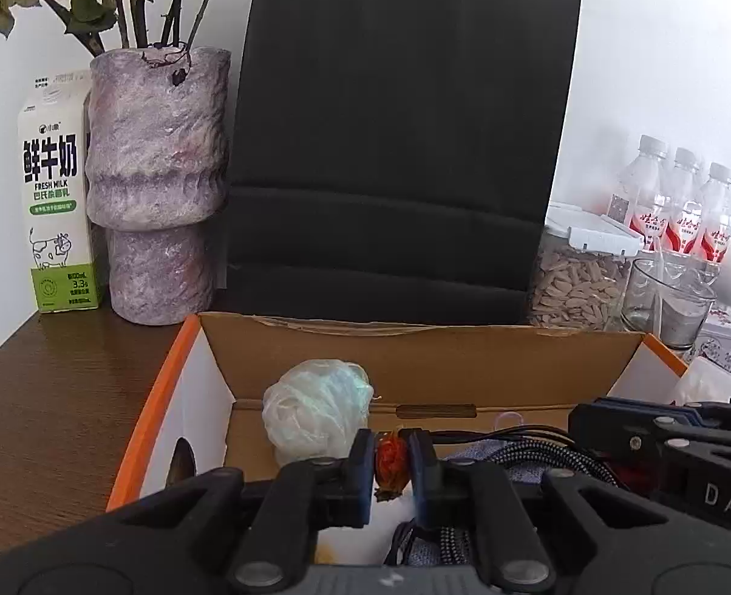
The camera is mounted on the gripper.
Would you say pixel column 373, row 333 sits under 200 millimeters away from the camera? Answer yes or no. no
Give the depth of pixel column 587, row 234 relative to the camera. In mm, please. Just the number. 351
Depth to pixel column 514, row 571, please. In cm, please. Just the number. 5.5
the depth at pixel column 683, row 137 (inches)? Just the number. 16.7
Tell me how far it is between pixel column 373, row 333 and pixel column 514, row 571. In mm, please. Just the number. 225
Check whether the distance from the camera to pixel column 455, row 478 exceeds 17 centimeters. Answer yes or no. no
